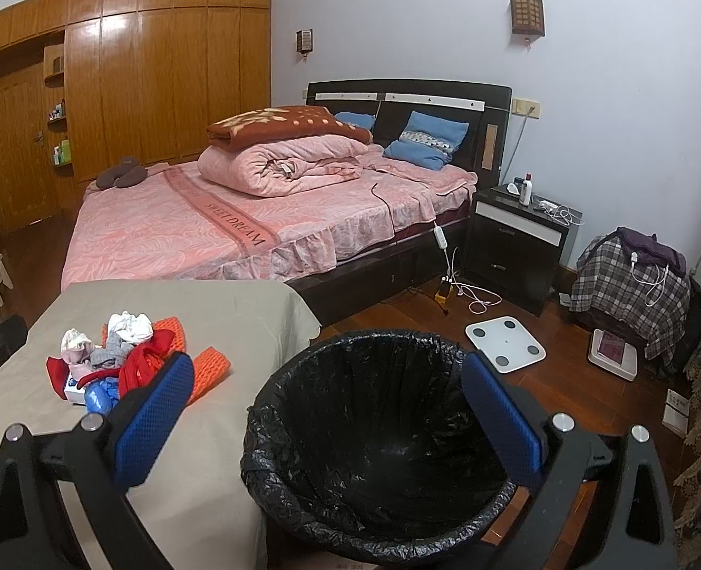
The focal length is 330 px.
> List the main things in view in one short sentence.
There is a bed with pillows and quilts, a nightstand, a wardrobe, wall lamps, a lined bin, a pile of small fabric items and a white scale.
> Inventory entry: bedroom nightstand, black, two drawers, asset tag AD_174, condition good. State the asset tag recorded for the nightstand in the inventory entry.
The nightstand's asset tag is AD_174.
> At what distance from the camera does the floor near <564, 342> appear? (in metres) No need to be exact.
1.21m.
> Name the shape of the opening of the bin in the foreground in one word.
Round
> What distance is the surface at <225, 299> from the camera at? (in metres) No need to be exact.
0.59m.
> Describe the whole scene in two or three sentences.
This is a bedroom with a large bed covered in pink bedding, a dark nightstand and a wall of wooden cabinets. In the foreground, a bin lined with black plastic stands beside a beige-covered surface holding a pile of colourful fabric items. Two gripper arms with blue pads reach in from the bottom of the picture.
